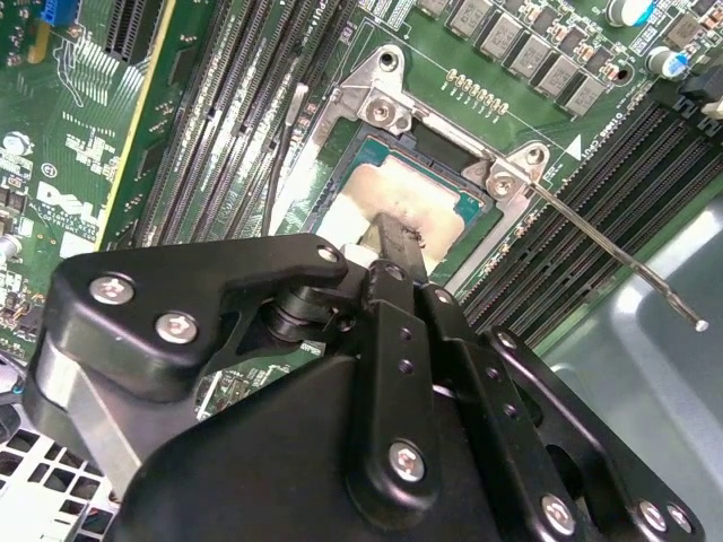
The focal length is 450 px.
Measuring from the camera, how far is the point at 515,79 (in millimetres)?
135

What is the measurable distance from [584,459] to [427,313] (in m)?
0.05

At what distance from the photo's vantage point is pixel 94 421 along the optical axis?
0.210 feet

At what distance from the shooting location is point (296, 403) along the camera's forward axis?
0.232 ft

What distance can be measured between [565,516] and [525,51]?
11.6 cm

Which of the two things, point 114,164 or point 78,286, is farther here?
point 114,164

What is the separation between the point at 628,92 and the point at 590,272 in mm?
65

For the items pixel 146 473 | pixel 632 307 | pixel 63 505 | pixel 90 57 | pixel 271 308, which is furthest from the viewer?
pixel 63 505

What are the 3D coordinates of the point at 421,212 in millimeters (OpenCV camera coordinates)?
(21, -19, 151)

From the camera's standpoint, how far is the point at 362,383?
0.08 metres

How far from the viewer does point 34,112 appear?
0.14 metres

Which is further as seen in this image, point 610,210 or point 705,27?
point 610,210

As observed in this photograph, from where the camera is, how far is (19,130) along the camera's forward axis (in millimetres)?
147

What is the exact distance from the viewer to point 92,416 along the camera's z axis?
6.4 cm

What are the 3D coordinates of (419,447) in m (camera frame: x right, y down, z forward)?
(0.009, 0.026, 0.065)

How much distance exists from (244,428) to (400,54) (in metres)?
0.11

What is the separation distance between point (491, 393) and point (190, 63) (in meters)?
0.12

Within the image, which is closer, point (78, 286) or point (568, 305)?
point (78, 286)

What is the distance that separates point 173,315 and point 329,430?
3.0 cm

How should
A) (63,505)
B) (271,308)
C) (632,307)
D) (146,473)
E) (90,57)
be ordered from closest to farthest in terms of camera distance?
(146,473) → (271,308) → (90,57) → (632,307) → (63,505)

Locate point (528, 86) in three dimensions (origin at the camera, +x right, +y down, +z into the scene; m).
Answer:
(0.051, -0.056, 0.136)

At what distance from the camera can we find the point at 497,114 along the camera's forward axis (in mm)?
140

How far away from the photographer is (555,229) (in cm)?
15.9
